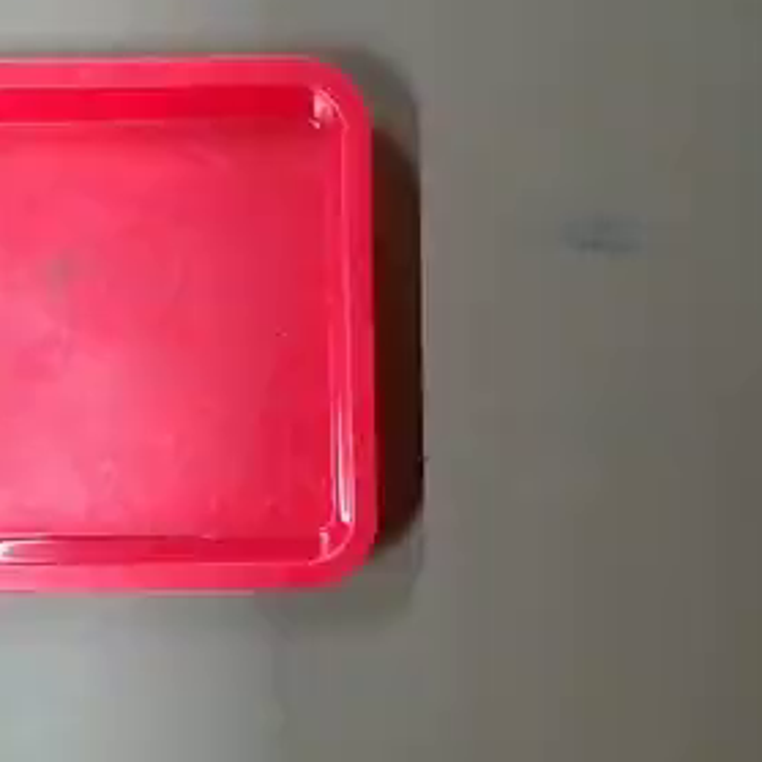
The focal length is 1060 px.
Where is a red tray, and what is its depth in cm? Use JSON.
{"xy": [39, 309], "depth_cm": 55.4}
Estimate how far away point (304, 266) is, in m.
0.554
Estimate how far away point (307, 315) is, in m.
0.557
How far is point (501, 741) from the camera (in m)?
0.583
